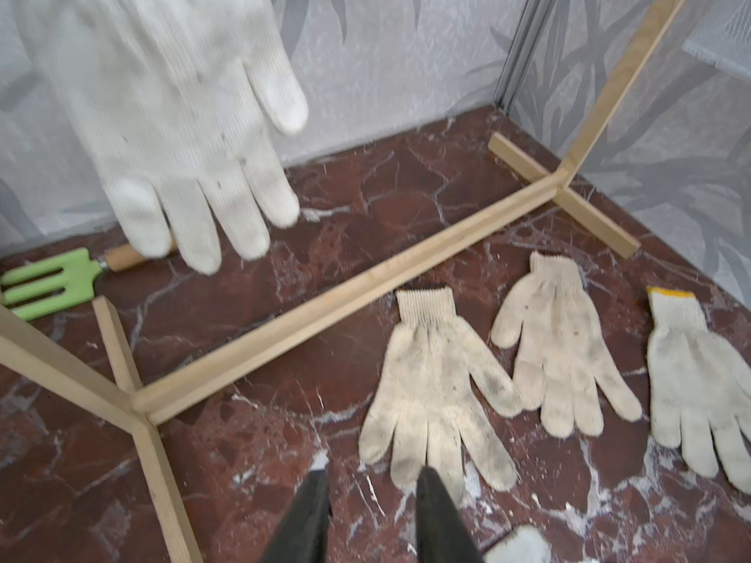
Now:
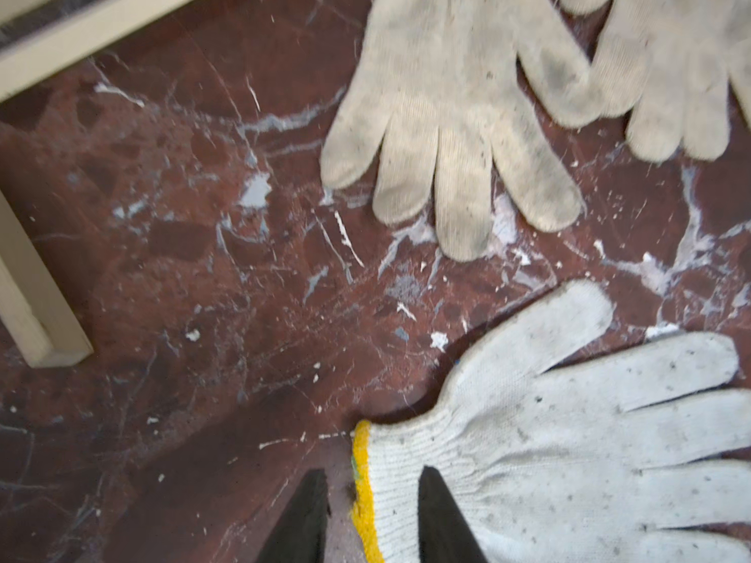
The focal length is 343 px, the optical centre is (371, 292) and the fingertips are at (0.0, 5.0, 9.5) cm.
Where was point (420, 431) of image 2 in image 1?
out of view
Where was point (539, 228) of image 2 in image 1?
[494, 488]
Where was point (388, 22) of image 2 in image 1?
[396, 358]
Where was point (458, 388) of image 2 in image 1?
out of view
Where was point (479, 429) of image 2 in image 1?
out of view
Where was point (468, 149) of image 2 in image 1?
[445, 434]
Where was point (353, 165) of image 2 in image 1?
[379, 449]
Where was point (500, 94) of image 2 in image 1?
[461, 398]
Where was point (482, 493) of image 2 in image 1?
out of view
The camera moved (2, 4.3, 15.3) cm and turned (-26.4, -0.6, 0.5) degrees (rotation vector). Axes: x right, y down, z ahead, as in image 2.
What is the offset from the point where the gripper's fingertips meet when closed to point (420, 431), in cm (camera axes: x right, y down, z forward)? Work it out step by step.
In image 1: out of view, so can't triangulate
Estimated depth ≈ 16.6 cm
Right of the camera ≈ 2.4 cm
Down from the camera ≈ 6.3 cm
From the fingertips = (right, down, depth) - fingertips = (2.4, 6.3, 16.6) - (0.0, 5.0, 9.5) = (2.4, 1.3, 7.1) cm
If I closed now, would that point be between the fingertips? no
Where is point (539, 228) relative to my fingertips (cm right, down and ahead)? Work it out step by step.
In image 1: (494, 488)
Lens distortion: small, but non-square pixels can throw off triangulation
Estimated depth ≈ 18.8 cm
Right of the camera ≈ 9.2 cm
Down from the camera ≈ -3.3 cm
From the fingertips = (right, down, depth) - fingertips = (9.2, -3.3, 18.8) - (0.0, 5.0, 9.5) = (9.2, -8.3, 9.3) cm
If I closed now, would that point be between the fingertips? no
